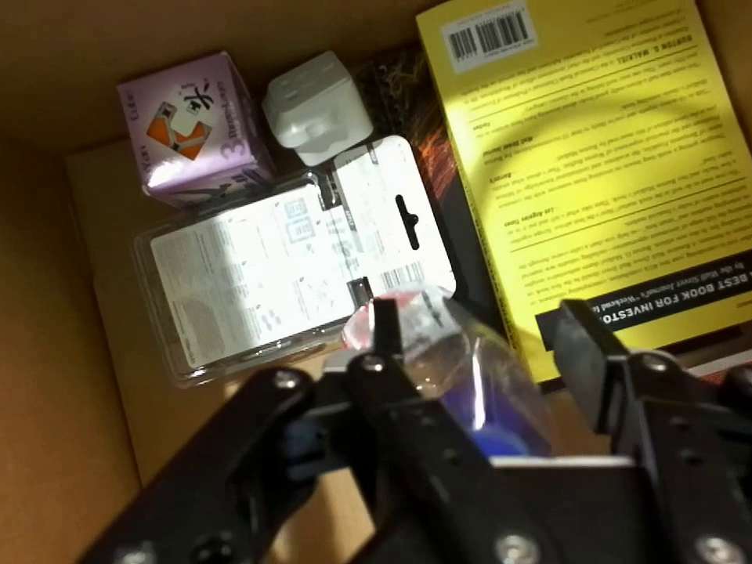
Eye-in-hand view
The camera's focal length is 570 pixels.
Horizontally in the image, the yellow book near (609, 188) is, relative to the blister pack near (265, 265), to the right.
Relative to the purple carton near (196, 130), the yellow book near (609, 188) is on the right in the image.
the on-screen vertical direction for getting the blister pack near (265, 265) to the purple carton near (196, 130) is up
